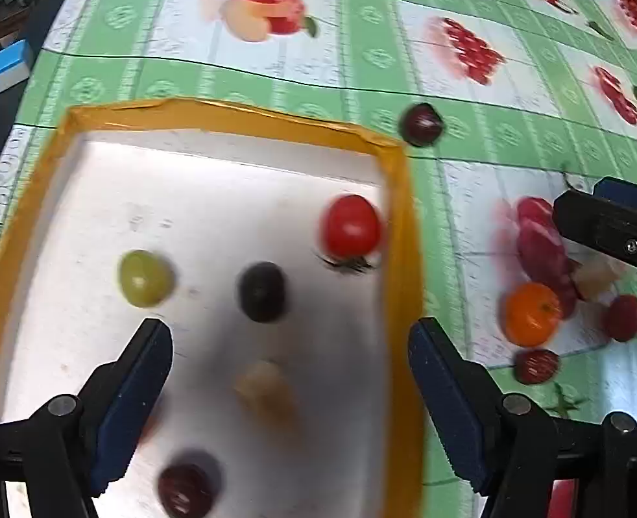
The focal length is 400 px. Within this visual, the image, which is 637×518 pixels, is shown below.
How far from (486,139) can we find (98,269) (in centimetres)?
26.7

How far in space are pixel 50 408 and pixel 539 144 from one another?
13.21 inches

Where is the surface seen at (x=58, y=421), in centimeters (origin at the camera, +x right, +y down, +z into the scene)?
(-5.2, 3.5, 6.5)

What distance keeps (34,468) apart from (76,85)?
0.784ft

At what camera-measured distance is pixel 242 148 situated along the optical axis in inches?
8.17

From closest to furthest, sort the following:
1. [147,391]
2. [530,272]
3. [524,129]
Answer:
[147,391] → [530,272] → [524,129]

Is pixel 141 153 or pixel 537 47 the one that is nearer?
pixel 141 153

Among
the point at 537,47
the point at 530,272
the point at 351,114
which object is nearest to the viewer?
the point at 530,272

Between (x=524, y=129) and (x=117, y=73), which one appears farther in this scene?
(x=524, y=129)

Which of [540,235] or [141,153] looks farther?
[540,235]

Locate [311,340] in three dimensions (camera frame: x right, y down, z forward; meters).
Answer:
(-0.003, 0.040, 0.194)

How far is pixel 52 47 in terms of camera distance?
199 millimetres

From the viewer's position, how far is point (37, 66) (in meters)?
0.19

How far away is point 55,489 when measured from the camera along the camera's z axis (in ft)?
0.16

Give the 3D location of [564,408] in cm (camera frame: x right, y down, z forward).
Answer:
(15.0, 9.4, 19.9)

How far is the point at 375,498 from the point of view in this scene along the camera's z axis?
0.17 metres

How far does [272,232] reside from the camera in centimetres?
20.9

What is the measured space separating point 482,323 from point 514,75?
0.772 feet

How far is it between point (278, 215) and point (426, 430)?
13.1 cm

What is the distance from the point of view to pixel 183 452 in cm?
16.2

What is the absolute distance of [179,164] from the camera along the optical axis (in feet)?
0.69

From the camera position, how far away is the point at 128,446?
0.253 ft

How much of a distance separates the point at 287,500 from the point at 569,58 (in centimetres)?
48.2
